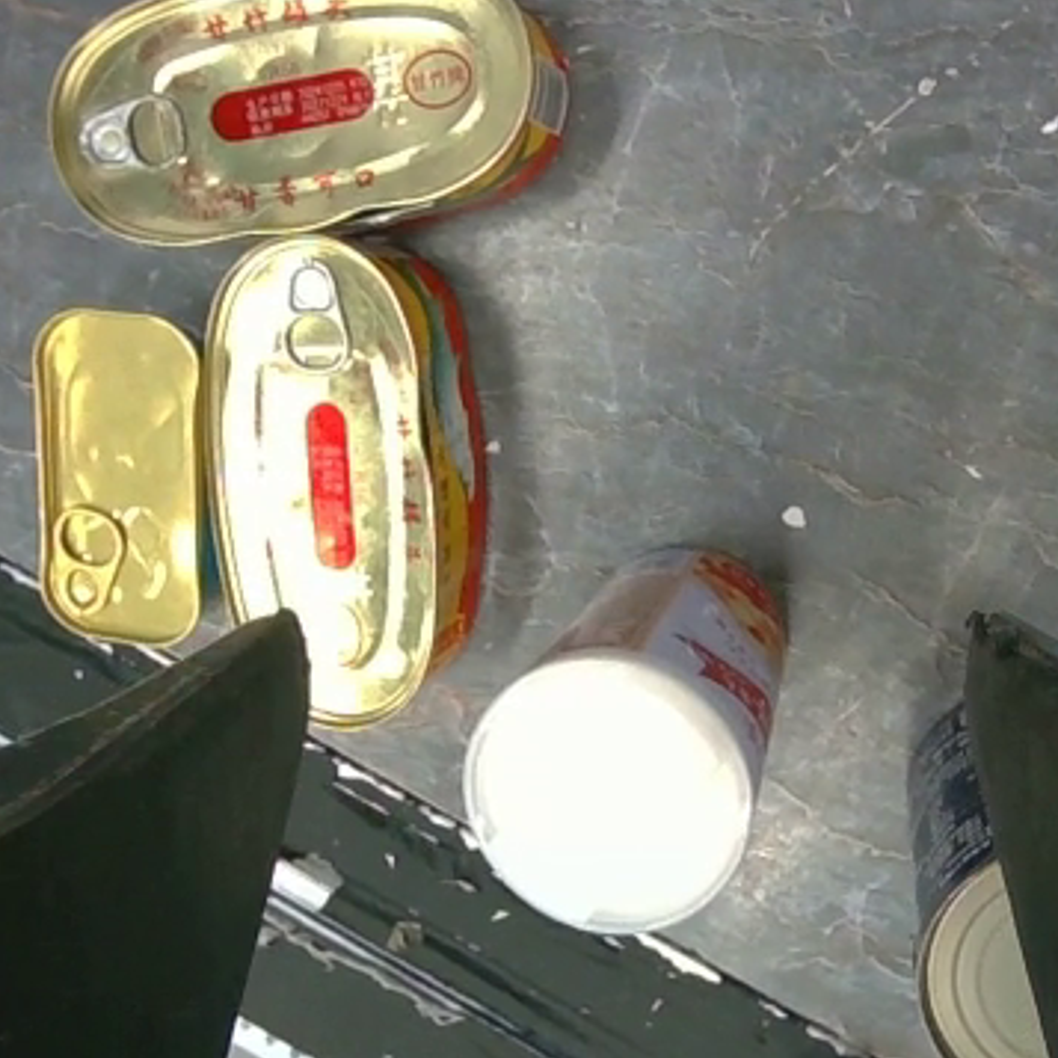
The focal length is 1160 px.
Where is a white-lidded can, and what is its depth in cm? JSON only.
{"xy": [609, 783], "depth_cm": 25.4}
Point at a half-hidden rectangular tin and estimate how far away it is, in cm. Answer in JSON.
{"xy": [117, 371], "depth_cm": 33.8}
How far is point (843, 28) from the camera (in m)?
0.329
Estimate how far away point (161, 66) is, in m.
0.327
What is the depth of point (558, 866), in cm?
26.0
